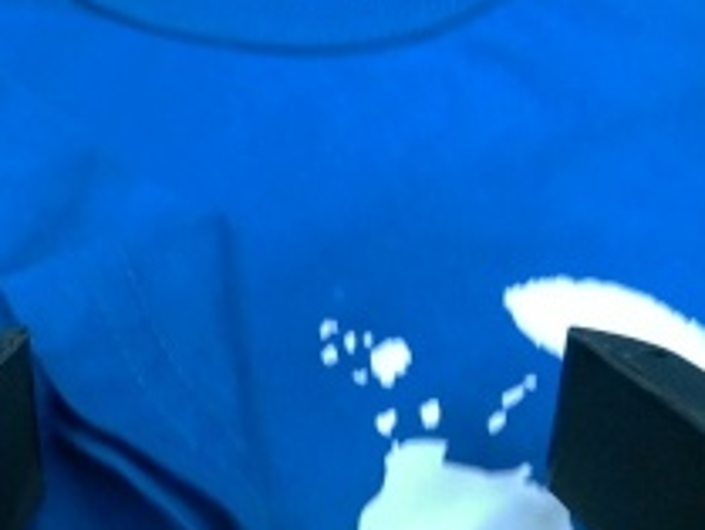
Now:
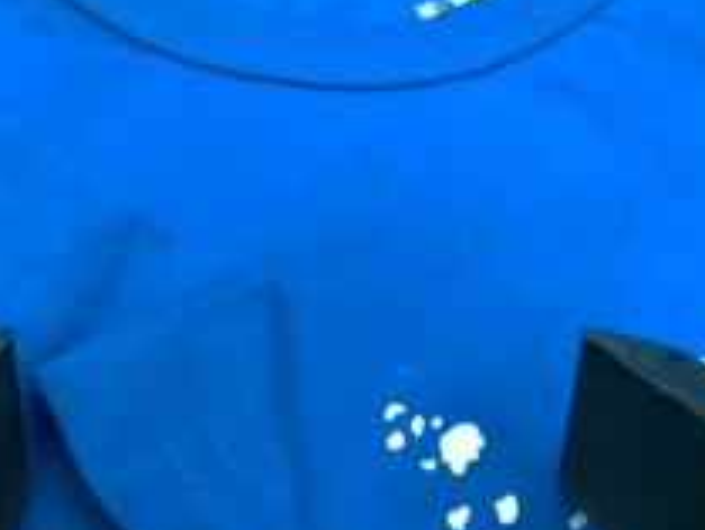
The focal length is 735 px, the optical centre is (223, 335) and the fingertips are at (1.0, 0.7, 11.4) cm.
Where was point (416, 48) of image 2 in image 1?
[357, 16]
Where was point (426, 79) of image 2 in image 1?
[365, 42]
